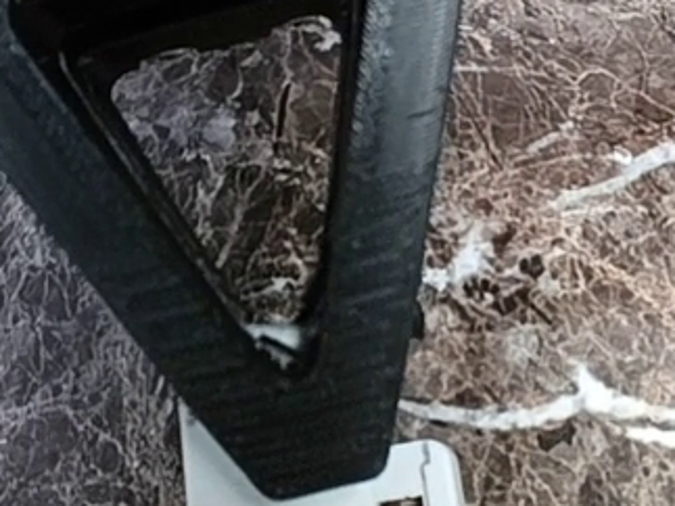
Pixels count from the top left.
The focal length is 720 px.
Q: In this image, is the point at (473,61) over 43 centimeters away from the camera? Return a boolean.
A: false
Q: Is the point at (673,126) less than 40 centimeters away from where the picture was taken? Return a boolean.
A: true
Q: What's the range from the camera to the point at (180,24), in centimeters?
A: around 8.7 centimeters
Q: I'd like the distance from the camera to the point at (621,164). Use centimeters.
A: around 16.7 centimeters
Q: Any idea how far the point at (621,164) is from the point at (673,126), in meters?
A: around 0.018 meters
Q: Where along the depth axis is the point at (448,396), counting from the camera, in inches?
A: around 6.3 inches
